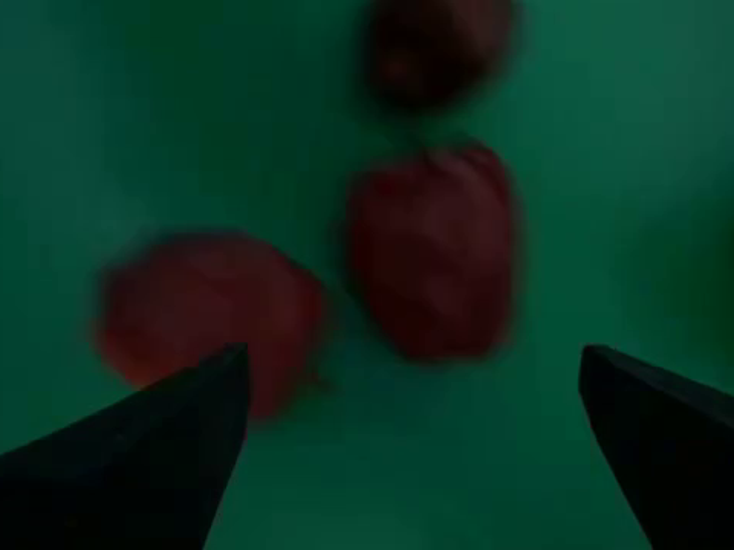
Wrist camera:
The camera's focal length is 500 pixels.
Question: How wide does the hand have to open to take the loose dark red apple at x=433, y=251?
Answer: 6.2 cm

